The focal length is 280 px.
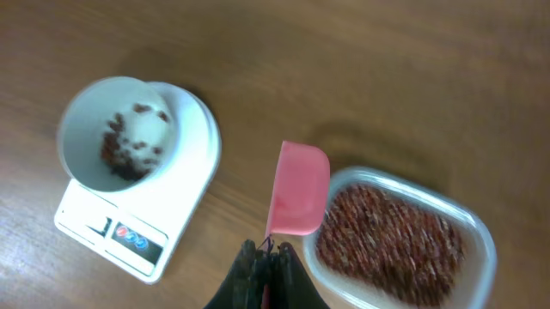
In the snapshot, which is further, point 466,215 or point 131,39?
point 131,39

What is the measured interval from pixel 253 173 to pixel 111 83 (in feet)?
0.604

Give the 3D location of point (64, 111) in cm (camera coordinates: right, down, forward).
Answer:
(-28.9, -6.0, 38.5)

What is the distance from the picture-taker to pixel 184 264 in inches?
13.21

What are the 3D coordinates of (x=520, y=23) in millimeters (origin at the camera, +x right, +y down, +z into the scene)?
(313, -165, 350)

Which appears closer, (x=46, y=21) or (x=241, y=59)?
(x=241, y=59)

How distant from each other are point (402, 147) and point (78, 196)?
0.400 m

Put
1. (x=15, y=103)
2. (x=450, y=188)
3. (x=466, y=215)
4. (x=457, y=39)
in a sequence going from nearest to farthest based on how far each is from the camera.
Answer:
(x=466, y=215), (x=450, y=188), (x=457, y=39), (x=15, y=103)

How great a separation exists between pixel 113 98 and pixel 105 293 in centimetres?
23.7

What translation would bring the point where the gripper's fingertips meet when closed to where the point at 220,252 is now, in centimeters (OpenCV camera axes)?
(-6.2, 8.4, 23.9)

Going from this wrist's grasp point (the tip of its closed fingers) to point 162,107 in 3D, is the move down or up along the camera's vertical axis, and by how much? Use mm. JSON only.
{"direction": "up", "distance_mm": 88}

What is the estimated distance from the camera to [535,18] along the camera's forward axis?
349 mm

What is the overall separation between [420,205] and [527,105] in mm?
204

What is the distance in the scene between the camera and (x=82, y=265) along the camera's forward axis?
34.7cm

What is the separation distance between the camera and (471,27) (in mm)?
354

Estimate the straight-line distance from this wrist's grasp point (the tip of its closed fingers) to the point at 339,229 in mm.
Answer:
201

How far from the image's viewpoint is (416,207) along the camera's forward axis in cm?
27.5

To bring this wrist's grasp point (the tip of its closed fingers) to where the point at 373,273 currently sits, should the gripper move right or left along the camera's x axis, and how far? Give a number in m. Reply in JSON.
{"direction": "right", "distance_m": 0.100}

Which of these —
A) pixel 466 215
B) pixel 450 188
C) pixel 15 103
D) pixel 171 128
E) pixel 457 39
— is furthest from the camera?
pixel 15 103

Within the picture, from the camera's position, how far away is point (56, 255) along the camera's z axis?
352mm

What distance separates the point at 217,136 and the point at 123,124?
11.1 cm

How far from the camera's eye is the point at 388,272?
0.274 meters

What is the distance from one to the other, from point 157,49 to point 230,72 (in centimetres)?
11.2

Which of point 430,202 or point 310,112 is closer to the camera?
point 430,202

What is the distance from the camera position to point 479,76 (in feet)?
1.125

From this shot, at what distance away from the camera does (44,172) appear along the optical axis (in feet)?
1.219

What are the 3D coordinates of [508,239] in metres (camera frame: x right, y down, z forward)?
(0.263, 0.096, 0.308)
